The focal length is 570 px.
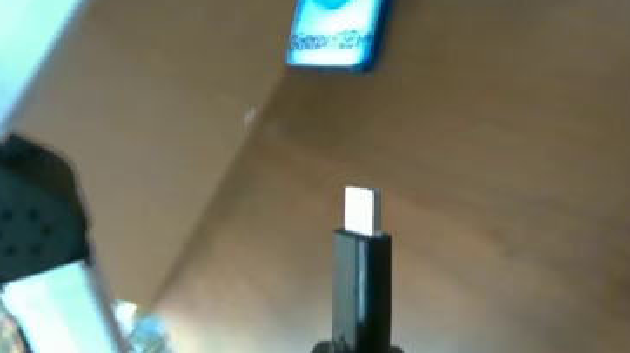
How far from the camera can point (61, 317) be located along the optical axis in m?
0.403

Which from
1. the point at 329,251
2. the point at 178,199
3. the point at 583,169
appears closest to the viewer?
the point at 583,169

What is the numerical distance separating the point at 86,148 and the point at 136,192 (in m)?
0.108

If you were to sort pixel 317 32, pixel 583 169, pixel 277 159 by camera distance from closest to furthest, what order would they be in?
pixel 317 32, pixel 583 169, pixel 277 159

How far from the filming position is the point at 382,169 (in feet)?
2.138

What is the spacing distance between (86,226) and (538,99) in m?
0.387

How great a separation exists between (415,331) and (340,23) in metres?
0.328

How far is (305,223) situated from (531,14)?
0.373 meters

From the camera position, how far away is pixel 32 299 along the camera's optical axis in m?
0.392

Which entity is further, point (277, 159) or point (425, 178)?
point (277, 159)

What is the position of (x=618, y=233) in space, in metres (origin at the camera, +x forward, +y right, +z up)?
(0.381, 0.215, -0.041)

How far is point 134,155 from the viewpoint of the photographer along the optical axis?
3.176 feet

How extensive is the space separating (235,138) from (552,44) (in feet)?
2.091

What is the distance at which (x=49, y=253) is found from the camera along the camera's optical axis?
0.380 meters

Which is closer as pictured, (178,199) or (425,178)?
(425,178)

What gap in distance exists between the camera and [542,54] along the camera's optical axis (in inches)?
20.51

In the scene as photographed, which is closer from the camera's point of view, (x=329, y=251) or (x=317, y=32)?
(x=317, y=32)

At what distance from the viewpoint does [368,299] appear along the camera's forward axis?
8.6cm

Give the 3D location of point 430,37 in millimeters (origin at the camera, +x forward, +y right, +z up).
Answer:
(696, 146, 175)

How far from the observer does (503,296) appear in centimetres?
43.8

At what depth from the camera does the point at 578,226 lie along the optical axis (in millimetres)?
410

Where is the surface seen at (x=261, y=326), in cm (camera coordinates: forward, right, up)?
(71.4, -6.4, -18.6)

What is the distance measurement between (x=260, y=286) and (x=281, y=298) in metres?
0.064
